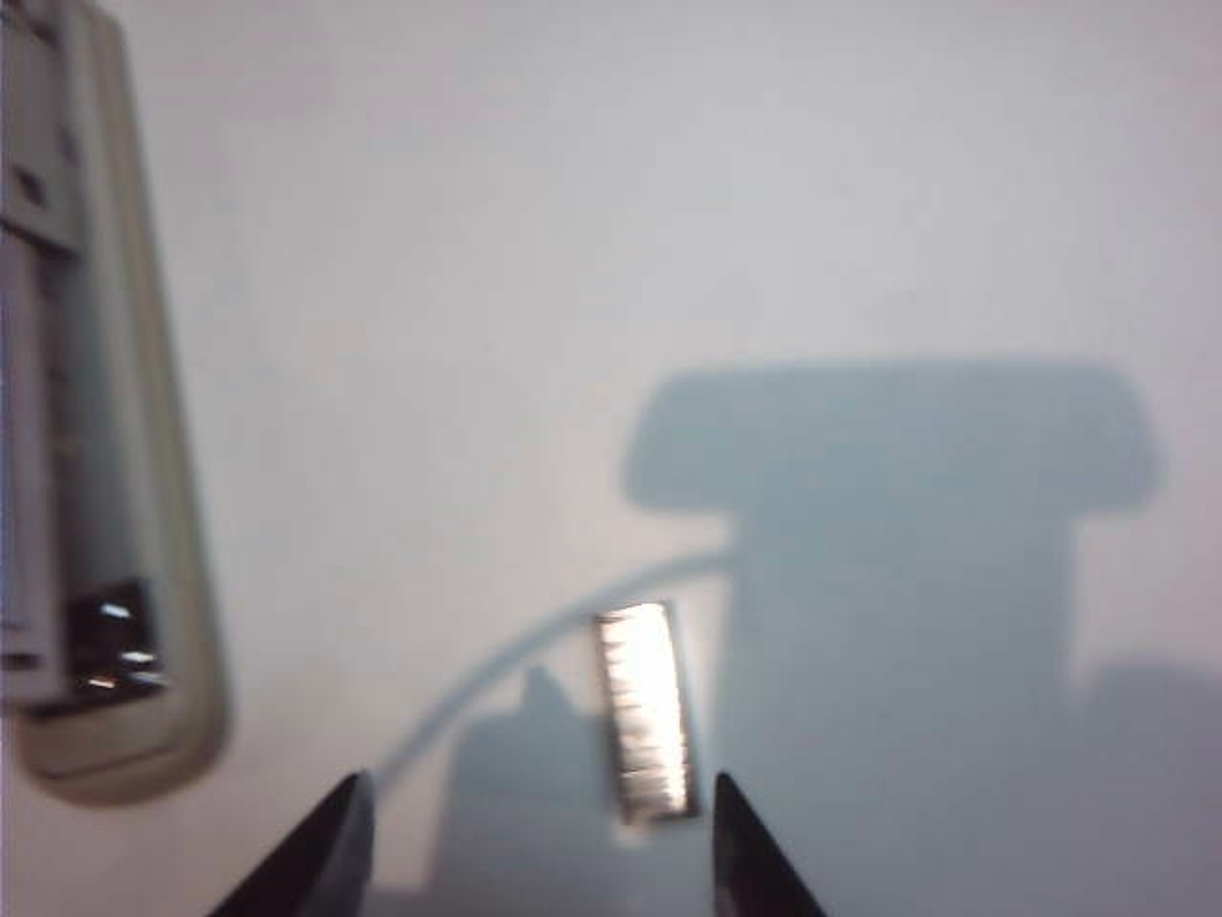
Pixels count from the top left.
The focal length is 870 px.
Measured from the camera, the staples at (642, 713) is 0.144 m away.
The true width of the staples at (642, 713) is 0.014 m.
